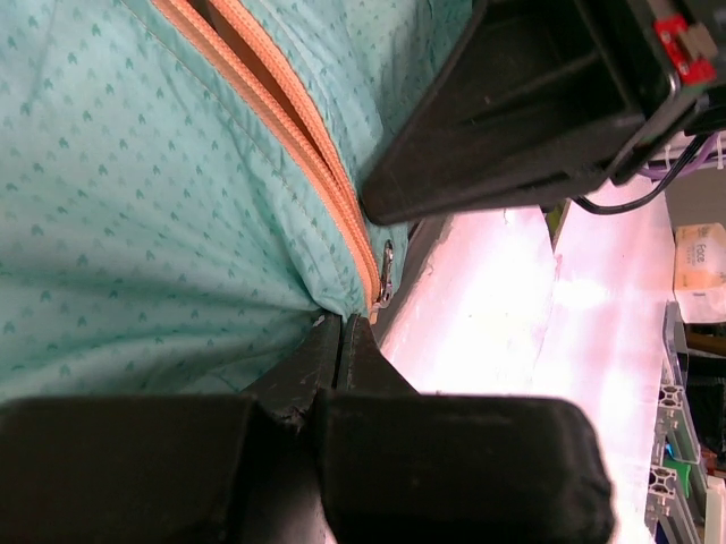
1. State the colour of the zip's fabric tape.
The zip's fabric tape is orange.
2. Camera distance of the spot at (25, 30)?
10 cm.
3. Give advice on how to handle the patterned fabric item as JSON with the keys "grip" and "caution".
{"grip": "Pinch a fold of the fabric gently but firmly between the fingers", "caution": "Avoid snagging the cloth in the zip or pulling hard on the seam"}
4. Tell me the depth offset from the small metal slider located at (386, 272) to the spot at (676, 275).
54 cm.
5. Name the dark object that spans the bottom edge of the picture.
The black gripper fingers
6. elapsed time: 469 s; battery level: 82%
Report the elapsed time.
The elapsed time is 469 s.
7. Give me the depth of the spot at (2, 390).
9 cm.
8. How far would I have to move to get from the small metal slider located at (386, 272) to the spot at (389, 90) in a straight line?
8 cm.
